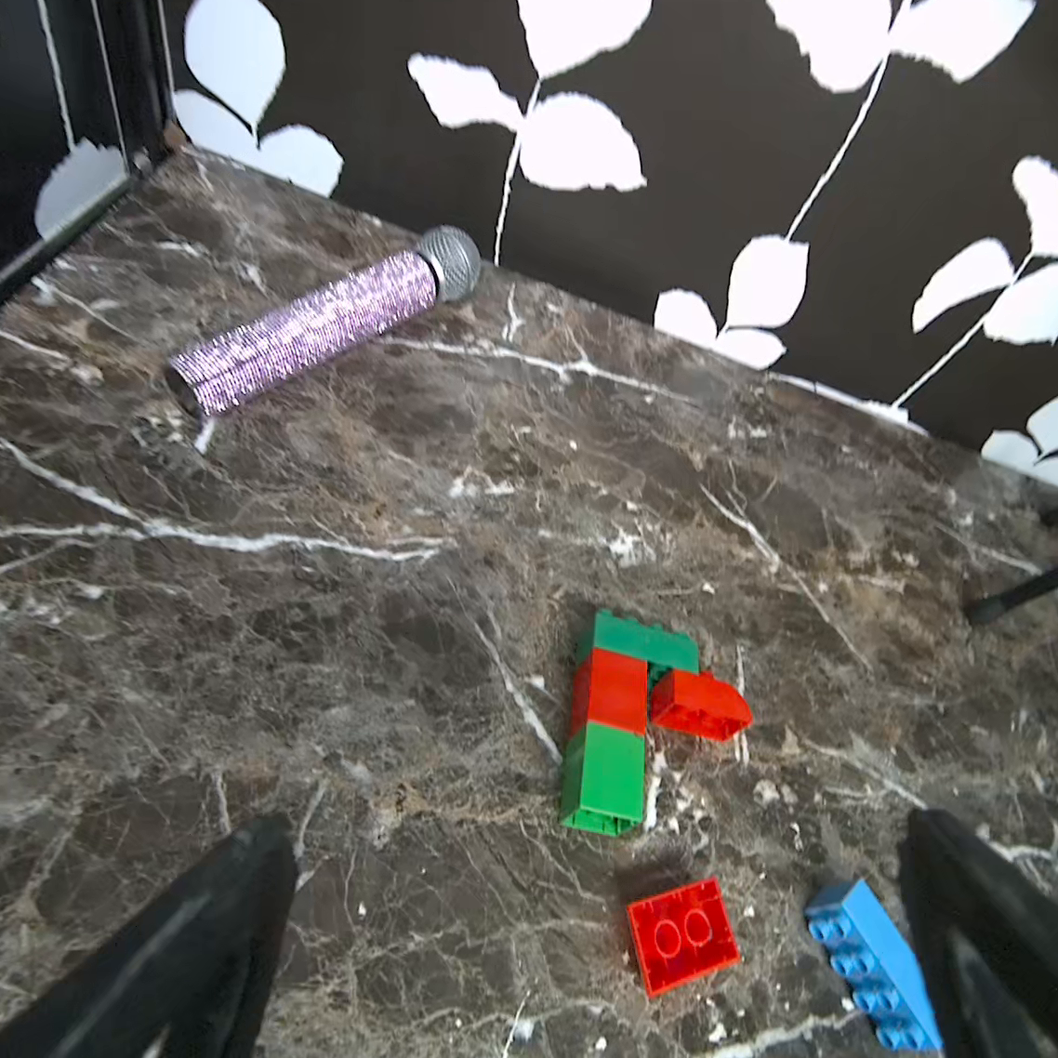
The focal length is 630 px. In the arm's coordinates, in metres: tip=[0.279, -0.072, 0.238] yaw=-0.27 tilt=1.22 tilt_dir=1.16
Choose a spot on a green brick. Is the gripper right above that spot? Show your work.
Green brick: at (605, 753)
Spot straight below the gripper: (392, 984)
Gap right in the picture: about 0.081 m
Gap up in the picture: about 0.084 m
Picture right, in the arm's axes = (cos(yaw), sin(yaw)) = (cos(-0.27), sin(-0.27)) = (0.964, -0.267)
Picture up, in the arm's axes = (-sin(yaw), cos(yaw)) = (0.267, 0.964)
Move = gap right * picture right + gap up * picture up = 0.081 * (0.964, -0.267) + 0.084 * (0.267, 0.964) = (0.101, 0.059) m
New position = tip + move = (0.279, -0.072) + (0.101, 0.059) = (0.380, -0.013) m
Distance to move = sqrt(0.101^2 + 0.059^2) = 0.117 m
Lined up (within 0.02 m)? 0.117 >= 0.02, so no
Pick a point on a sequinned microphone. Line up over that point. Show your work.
Sequinned microphone: at (240, 363)
Spot straight below the gripper: (392, 984)
Gap right in the picture: about -0.143 m
Gap up in the picture: about 0.262 m
Picture right, in the arm's axes = (cos(yaw), sin(yaw)) = (cos(-0.27), sin(-0.27)) = (0.964, -0.267)
Picture up, in the arm's axes = (-sin(yaw), cos(yaw)) = (0.267, 0.964)
Move = gap right * picture right + gap up * picture up = -0.143 * (0.964, -0.267) + 0.262 * (0.267, 0.964) = (-0.068, 0.291) m
New position = tip + move = (0.279, -0.072) + (-0.068, 0.291) = (0.211, 0.219) m
Distance to move = sqrt((-0.068)^2 + 0.291^2) = 0.299 m
Lined up before the move (within 0.02 m)? 0.299 >= 0.02, so no
